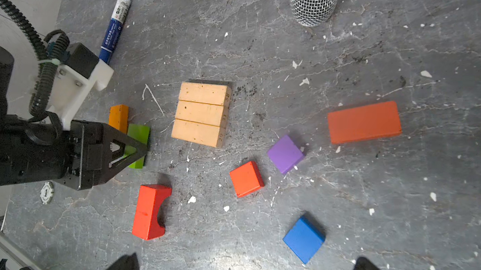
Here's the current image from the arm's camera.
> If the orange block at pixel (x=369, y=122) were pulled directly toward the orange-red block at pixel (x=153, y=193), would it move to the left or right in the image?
Left
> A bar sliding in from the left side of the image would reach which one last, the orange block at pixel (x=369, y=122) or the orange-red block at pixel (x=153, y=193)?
The orange block
